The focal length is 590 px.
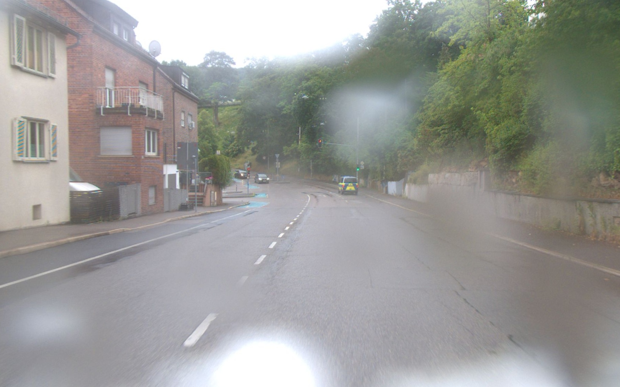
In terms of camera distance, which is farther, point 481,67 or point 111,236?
point 481,67

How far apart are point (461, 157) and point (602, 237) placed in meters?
20.3

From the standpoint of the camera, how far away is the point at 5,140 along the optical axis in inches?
678

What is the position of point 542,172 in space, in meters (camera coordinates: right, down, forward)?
(7.83, -0.69, 19.75)

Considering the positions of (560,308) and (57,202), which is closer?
(560,308)

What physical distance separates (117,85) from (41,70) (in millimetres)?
10649

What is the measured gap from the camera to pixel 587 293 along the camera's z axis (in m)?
8.59

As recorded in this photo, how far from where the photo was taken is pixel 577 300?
8194mm

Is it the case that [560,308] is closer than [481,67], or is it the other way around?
[560,308]

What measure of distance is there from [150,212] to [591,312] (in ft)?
80.5

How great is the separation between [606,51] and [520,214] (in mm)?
8619

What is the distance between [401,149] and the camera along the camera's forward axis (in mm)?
57153

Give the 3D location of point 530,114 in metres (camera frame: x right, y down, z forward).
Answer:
(8.02, -2.75, 21.33)

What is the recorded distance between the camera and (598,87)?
46.9 feet

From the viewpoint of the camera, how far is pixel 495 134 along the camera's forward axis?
24522 millimetres

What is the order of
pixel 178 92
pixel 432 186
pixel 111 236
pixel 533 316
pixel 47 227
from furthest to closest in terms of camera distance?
pixel 178 92
pixel 432 186
pixel 47 227
pixel 111 236
pixel 533 316

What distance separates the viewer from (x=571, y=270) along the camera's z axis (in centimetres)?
1099

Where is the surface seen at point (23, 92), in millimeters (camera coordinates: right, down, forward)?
(-8734, -2945, 18240)

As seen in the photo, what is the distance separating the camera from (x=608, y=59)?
46.2 ft

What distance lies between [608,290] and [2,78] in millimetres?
16226

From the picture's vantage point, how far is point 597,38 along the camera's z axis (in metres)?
14.7

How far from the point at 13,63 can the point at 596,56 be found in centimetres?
1618

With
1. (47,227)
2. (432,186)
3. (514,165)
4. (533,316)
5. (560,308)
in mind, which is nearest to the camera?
(533,316)
